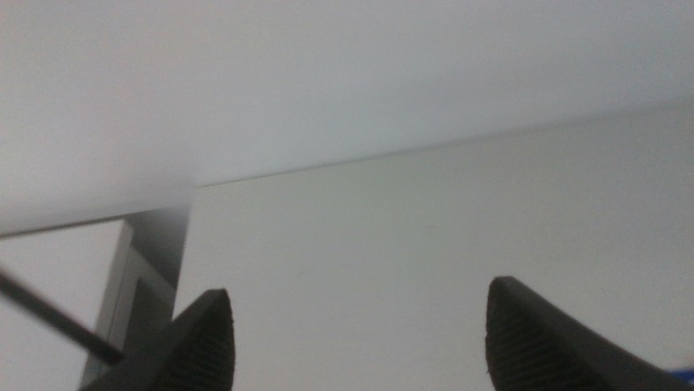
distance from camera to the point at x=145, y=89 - 54.0 cm
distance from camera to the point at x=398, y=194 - 58.5 cm
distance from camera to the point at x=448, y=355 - 45.2 cm
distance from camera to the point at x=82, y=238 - 65.5 cm
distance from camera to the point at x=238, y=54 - 51.4 cm
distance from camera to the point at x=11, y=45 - 48.9 cm
